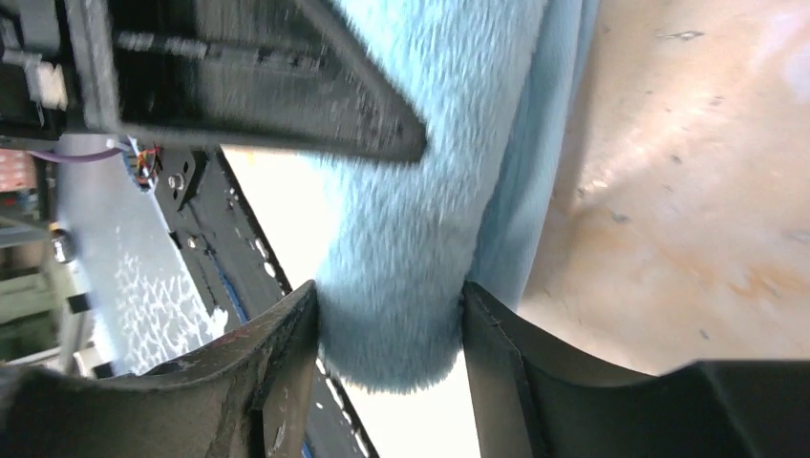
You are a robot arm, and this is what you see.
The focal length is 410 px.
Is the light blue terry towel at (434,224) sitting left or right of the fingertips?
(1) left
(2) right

2

